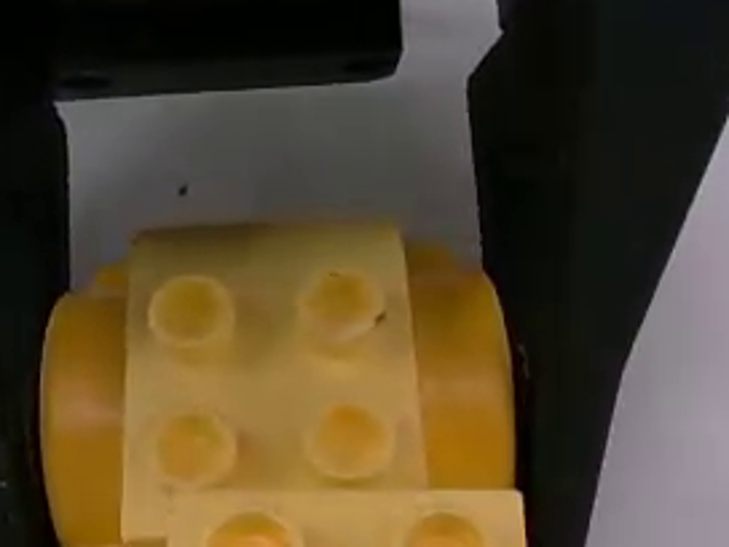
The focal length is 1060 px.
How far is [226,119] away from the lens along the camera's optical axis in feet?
0.604

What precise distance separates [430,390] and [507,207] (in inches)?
1.22

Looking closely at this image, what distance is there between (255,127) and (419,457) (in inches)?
3.55

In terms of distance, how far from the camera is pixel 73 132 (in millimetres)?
182

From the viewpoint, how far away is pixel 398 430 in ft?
0.357

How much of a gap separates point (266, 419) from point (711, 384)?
7.7cm

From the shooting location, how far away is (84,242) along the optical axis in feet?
0.558

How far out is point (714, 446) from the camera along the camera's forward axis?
0.495 ft

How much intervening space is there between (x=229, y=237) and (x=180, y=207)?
54 mm

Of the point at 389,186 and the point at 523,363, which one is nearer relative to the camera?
the point at 523,363

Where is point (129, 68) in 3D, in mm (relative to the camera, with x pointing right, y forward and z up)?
(-31, 143, 27)

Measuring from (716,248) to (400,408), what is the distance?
81mm

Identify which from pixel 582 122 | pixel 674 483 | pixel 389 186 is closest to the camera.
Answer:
pixel 582 122

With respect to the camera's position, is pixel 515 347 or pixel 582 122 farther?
pixel 515 347

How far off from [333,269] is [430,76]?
0.261ft

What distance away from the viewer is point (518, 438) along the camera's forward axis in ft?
0.400

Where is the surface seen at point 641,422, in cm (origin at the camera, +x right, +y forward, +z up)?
(4.0, 15.3, -2.2)

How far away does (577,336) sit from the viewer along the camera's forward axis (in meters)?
0.113

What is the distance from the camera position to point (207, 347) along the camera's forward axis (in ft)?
0.364

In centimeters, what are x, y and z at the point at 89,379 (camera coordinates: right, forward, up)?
(-3.1, 11.6, -1.2)

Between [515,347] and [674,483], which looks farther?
[674,483]

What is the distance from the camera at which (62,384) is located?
116mm

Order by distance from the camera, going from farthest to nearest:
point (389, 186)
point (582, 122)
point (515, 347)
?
point (389, 186)
point (515, 347)
point (582, 122)
